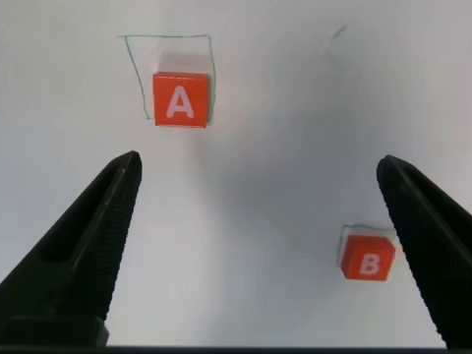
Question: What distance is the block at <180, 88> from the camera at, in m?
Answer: 0.177 meters

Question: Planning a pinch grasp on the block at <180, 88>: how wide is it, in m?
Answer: 0.031 meters

